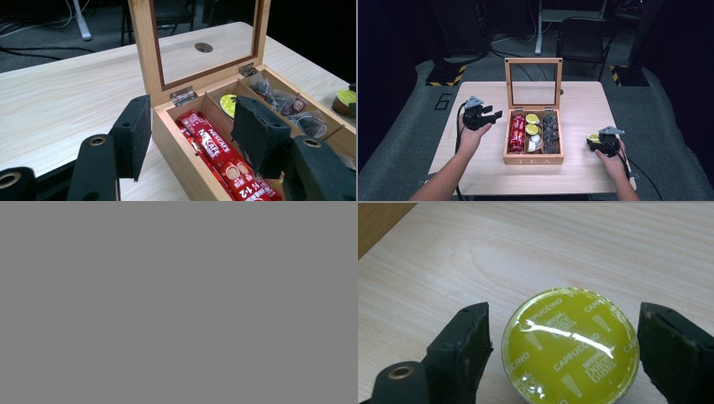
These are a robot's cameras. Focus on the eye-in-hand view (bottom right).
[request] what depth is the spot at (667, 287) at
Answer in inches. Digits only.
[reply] 6.2
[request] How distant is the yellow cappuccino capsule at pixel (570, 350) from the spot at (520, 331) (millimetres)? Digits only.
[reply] 18
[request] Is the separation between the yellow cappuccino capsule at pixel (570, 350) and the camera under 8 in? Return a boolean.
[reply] true
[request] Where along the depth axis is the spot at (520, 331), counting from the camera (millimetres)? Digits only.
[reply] 88
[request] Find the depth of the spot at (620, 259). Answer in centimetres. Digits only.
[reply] 17.0
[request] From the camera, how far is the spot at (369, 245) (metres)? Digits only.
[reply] 0.169
